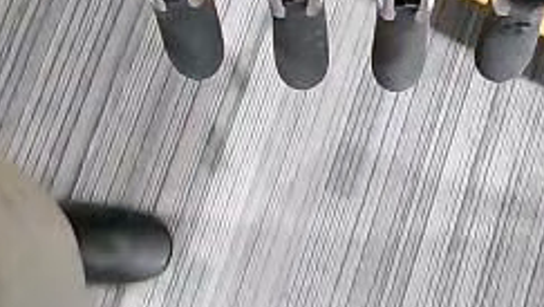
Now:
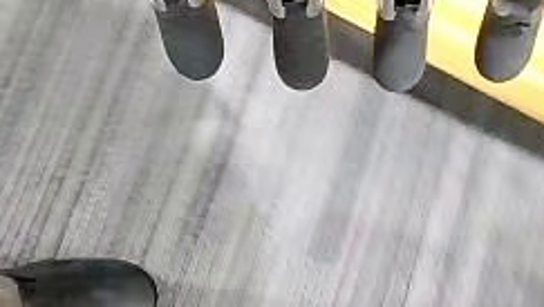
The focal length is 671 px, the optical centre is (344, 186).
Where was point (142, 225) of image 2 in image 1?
[159, 155]
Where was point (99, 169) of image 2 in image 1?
[119, 96]
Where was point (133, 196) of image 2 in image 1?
[152, 123]
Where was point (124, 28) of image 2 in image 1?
out of view
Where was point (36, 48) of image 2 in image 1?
out of view
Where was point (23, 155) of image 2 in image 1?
[43, 81]
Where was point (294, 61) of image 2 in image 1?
on the gripper
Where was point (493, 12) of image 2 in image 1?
on the gripper
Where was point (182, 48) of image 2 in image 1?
on the gripper
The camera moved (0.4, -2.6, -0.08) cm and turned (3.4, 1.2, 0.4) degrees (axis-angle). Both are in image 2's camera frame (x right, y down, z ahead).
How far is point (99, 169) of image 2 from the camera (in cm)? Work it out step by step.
In image 1: (119, 96)
Lens distortion: small
Without the rotation = (119, 96) rotated by (-3.4, -1.2, -0.4) degrees = (104, 137)
Shift in y = 137 − 169 = -32 px
Pixels from centre = 137 − 186 = -49 px
Depth = (focal length × move down − pixels from centre × move ahead) ÷ shift = (671 × (-2.6) − (-49) × (-0.08)) ÷ (-32) = (-1744.6 − 3.92) ÷ (-32) = -1748.52 ÷ (-32) = 54.6 cm
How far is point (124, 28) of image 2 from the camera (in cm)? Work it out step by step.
In image 1: out of view, so can't triangulate
Estimated depth ≈ 56.8 cm
